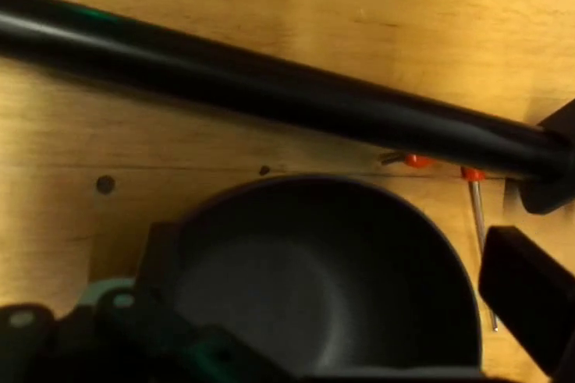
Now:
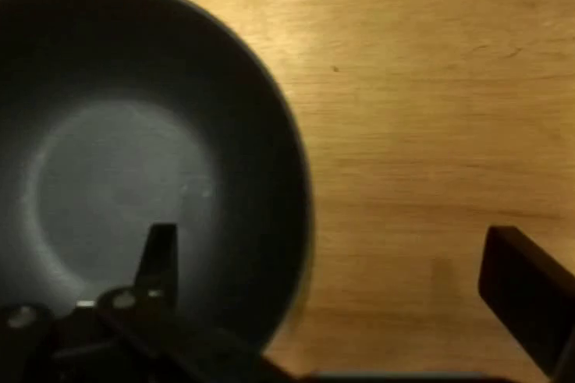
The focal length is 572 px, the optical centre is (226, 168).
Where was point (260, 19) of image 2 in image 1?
out of view
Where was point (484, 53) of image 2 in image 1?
hidden
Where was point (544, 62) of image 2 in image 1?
hidden
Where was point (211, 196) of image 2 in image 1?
out of view
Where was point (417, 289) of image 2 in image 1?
out of view
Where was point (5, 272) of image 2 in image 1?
out of view
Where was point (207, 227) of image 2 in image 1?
out of view
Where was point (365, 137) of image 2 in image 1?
out of view
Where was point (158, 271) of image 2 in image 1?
on the gripper
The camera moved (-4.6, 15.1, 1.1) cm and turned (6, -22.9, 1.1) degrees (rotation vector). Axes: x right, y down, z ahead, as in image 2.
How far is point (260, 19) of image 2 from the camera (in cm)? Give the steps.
In image 1: out of view, so can't triangulate
Depth ≈ 26.8 cm
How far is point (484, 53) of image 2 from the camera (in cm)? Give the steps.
In image 1: hidden, so can't triangulate
Depth ≈ 25.3 cm
